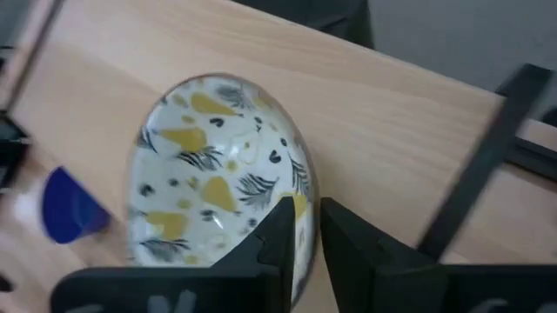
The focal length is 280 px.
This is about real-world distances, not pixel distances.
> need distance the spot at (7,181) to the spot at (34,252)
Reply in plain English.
About 154 millimetres.
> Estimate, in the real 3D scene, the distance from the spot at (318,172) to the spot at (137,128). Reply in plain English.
About 156 millimetres.
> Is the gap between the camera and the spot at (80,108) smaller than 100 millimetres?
Nope
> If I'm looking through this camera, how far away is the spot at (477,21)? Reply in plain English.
About 872 millimetres.
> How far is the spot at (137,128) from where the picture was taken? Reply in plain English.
That's 229 millimetres.
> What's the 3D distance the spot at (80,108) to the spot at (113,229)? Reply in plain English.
Approximately 232 millimetres.
